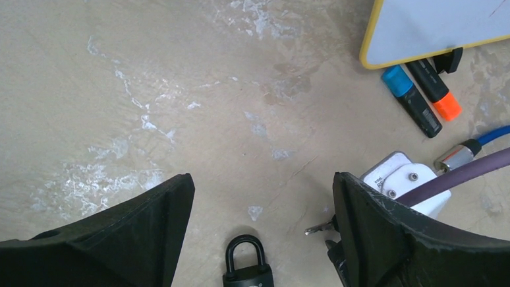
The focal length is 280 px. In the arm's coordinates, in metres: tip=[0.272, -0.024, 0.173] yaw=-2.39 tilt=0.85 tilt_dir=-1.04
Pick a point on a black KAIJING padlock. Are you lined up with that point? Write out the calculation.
Black KAIJING padlock: pixel (256, 272)
Spot straight below the gripper: (233, 153)
Error right in the image ≈ 0.024 m
Error up in the image ≈ -0.125 m
Image right, in the arm's axes = (cos(yaw), sin(yaw)) = (cos(-2.39), sin(-2.39)) = (-0.731, -0.683)
Image up, in the arm's axes = (-sin(yaw), cos(yaw)) = (0.683, -0.731)
Move = error right * image right + error up * image up = 0.024 * (-0.731, -0.683) + (-0.125) * (0.683, -0.731) = (-0.103, 0.075) m
Target = tip + move = (0.272, -0.024) + (-0.103, 0.075) = (0.169, 0.051) m
Distance to move = sqrt((-0.103)^2 + 0.075^2) = 0.127 m
Lined up (within 0.02 m)? 0.127 >= 0.02, so no
